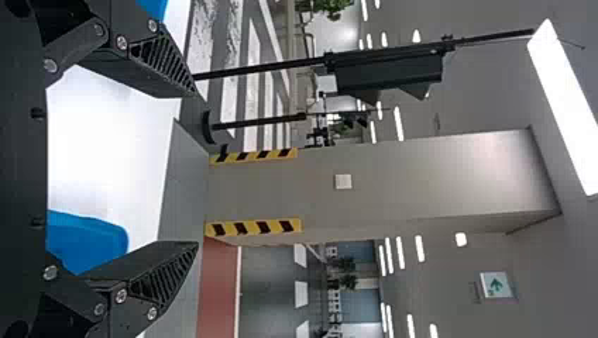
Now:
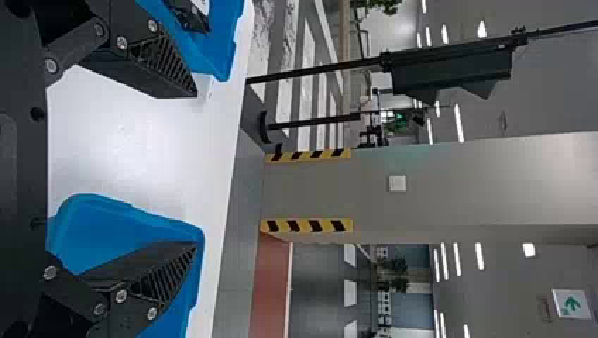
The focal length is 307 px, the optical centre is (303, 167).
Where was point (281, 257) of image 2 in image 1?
[229, 261]
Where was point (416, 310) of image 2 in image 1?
[365, 305]
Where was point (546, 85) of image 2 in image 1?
[471, 89]
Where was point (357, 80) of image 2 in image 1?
[303, 83]
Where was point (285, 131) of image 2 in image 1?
[231, 131]
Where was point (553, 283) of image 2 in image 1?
[481, 269]
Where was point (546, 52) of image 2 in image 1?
[470, 60]
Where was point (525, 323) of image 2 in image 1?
[459, 306]
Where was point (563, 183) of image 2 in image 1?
[487, 177]
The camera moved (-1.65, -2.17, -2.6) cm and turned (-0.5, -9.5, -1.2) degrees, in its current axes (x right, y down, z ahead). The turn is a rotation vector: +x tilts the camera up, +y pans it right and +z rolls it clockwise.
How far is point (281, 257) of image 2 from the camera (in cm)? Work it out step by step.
Match in image 1: (229, 261)
Lens distortion: small
Corrected for the turn = (229, 261) rotated by (0.5, 9.5, 1.2) degrees = (280, 255)
Parallax in y = 255 − 257 = -2 px, too small to triangulate
Depth ≈ 302.2 cm
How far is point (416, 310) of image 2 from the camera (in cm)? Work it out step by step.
Match in image 1: (365, 305)
Lens distortion: small
Corrected for the turn = (365, 305) rotated by (0.5, 9.5, 1.2) degrees = (417, 310)
Parallax in x = 417 − 416 = 1 px, too small to triangulate
Depth ≈ 949.3 cm
